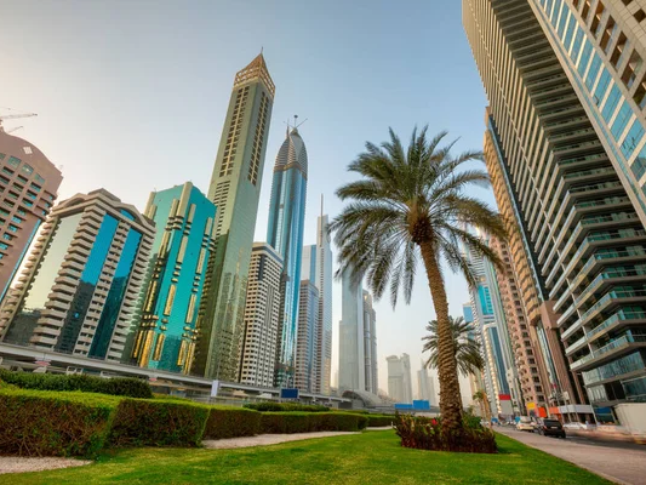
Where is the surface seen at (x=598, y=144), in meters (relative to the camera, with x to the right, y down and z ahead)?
(47.82, -17.01, 59.80)

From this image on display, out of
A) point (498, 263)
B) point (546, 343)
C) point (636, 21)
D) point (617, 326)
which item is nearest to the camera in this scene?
point (498, 263)

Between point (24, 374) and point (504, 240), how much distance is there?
23.0 meters

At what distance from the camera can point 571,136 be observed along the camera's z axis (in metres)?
61.2

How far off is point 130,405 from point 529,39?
317 feet

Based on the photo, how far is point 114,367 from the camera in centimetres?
6953

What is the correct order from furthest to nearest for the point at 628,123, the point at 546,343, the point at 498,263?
the point at 546,343, the point at 628,123, the point at 498,263

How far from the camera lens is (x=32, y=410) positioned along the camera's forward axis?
20.9 ft

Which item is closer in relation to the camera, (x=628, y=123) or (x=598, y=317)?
(x=628, y=123)

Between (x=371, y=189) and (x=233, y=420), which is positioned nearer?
(x=233, y=420)

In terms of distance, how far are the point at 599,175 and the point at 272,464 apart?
70124 mm

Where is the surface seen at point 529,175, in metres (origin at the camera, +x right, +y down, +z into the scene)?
(45.50, -14.92, 75.37)

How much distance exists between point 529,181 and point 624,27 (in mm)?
51106

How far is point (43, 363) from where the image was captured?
181 ft

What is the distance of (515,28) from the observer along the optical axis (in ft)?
253

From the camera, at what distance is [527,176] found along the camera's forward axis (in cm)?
7658

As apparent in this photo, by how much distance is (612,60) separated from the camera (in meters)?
33.9

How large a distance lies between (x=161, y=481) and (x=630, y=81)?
46011mm

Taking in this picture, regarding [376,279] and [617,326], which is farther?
[617,326]

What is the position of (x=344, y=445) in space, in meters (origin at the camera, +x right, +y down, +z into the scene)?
(0.73, 7.00, 11.45)

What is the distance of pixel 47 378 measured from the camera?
504 inches

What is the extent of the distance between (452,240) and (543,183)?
61.5 metres

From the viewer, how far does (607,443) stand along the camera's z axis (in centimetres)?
2400
